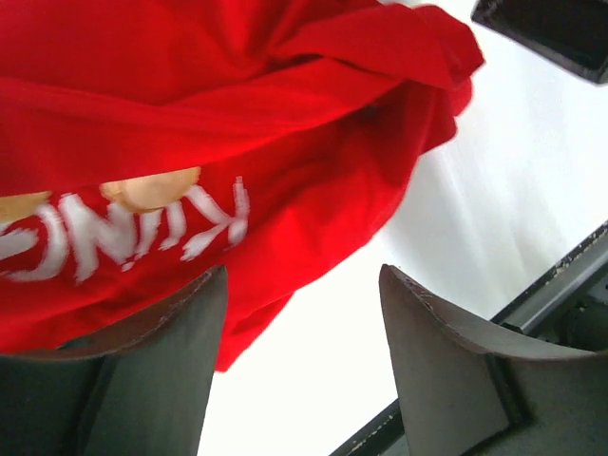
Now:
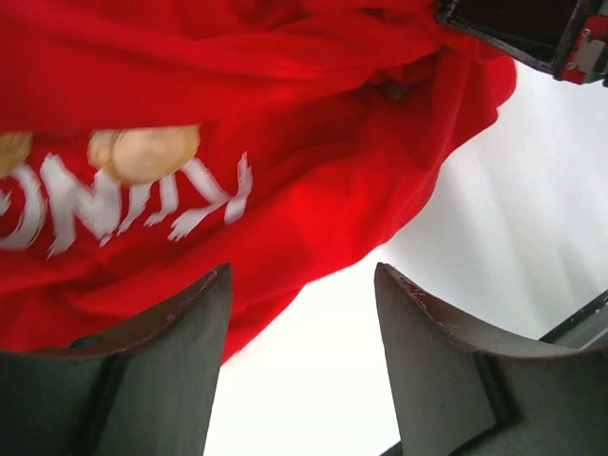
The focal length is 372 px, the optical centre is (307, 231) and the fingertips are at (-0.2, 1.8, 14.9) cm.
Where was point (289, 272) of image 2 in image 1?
[287, 279]
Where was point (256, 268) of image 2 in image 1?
[260, 279]
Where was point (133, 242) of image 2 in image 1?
[152, 266]
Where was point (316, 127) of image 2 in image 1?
[301, 149]
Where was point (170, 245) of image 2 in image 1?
[184, 265]
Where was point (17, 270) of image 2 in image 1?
[52, 298]
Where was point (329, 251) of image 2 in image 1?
[319, 258]
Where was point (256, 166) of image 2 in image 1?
[251, 188]
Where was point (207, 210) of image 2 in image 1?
[213, 232]
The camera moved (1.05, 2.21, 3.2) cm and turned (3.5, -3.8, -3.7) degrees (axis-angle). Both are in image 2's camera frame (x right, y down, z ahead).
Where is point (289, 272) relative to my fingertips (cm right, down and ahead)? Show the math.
Match in image 1: (287, 279)
Lens distortion: small
Corrected for the turn = (287, 279) rotated by (-3.5, 3.8, 3.7) degrees = (308, 302)
Disparity in y = 302 - 272 = 30 px
Pixels from centre = 302 - 231 = 71 px
Depth = (focal length * move down - pixels from centre * move ahead) / disparity = (372 * 2.21 - 71 * 3.2) / 30 = (822.12 - 227.2) / 30 = 594.92 / 30 = 19.8 cm
Right of the camera = (x - centre x) * depth / focal length = (289 - 307) * 19.8 / 372 = -1.0 cm
Down from the camera = (y - centre y) * depth / focal length = (272 - 231) * 19.8 / 372 = 2.2 cm
Offset = (right, down, depth) - fingertips = (-1.0, 2.2, 19.8) - (-0.2, 1.8, 14.9) = (-0.8, 0.4, 4.9) cm
Between the fingers? no
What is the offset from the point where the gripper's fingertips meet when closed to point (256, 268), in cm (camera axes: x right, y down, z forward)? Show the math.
Match in image 1: (260, 279)
Lens distortion: small
Corrected for the turn = (260, 279) rotated by (-3.5, 3.8, 3.7) degrees = (281, 300)
Disparity in y = 300 - 268 = 32 px
Pixels from centre = 300 - 231 = 69 px
Depth = (focal length * move down - pixels from centre * move ahead) / disparity = (372 * 2.21 - 69 * 3.2) / 32 = (822.12 - 220.8) / 32 = 601.32 / 32 = 18.8 cm
Right of the camera = (x - centre x) * depth / focal length = (256 - 307) * 18.8 / 372 = -2.6 cm
Down from the camera = (y - centre y) * depth / focal length = (268 - 231) * 18.8 / 372 = 1.9 cm
Offset = (right, down, depth) - fingertips = (-2.6, 1.9, 18.8) - (-0.2, 1.8, 14.9) = (-2.4, 0.1, 3.9) cm
Between the fingers? no
